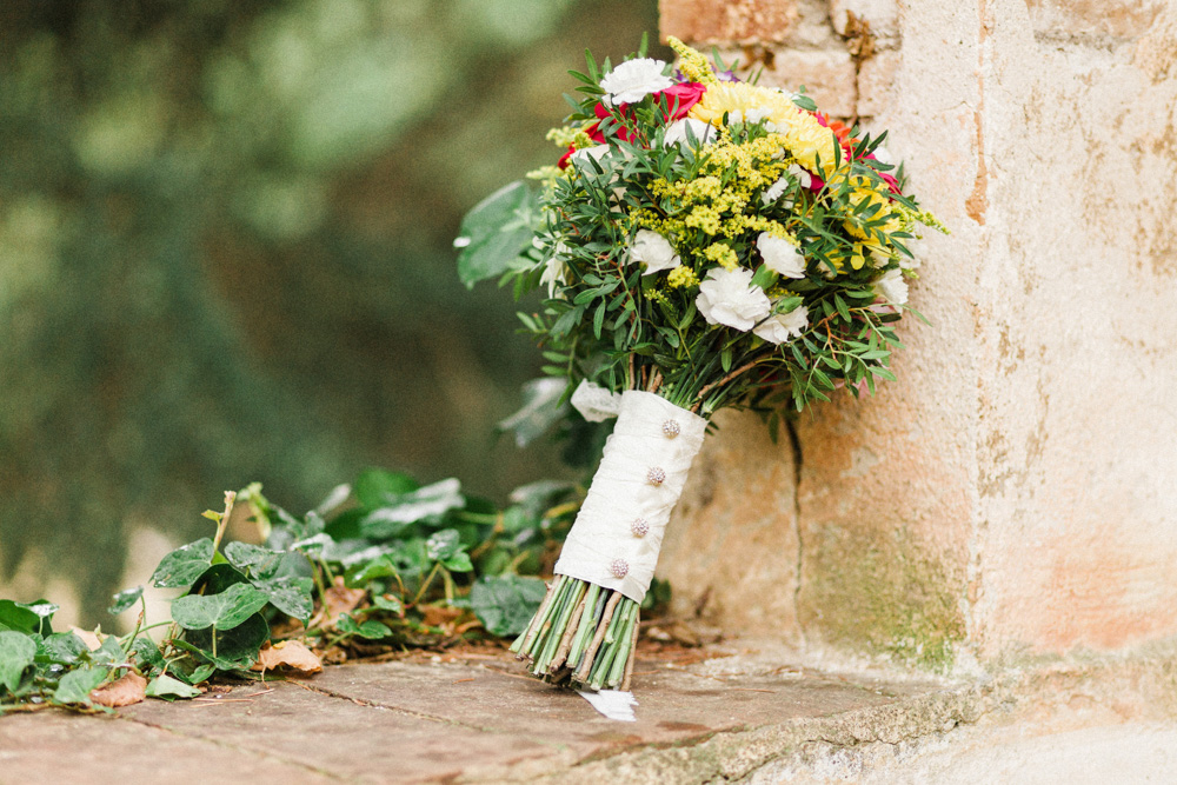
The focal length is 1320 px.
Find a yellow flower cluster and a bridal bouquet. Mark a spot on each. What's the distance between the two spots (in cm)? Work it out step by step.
Yellow flower cluster: pixel (779, 115), depth ~ 77.5 cm
Bridal bouquet: pixel (686, 303), depth ~ 78.9 cm
Difference in the image plane ~ 12.2 cm
Depth difference = 78.9 - 77.5 = 1.4 cm
Total distance = sqrt(difference in the image plane**2 + depth difference**2) = sqrt(12.2**2 + 1.4**2) = 12.3 cm
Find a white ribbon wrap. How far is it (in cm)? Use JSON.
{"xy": [633, 496], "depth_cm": 78.8}
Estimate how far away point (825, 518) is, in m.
0.903
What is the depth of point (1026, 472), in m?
0.842
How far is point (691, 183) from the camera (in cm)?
75.5
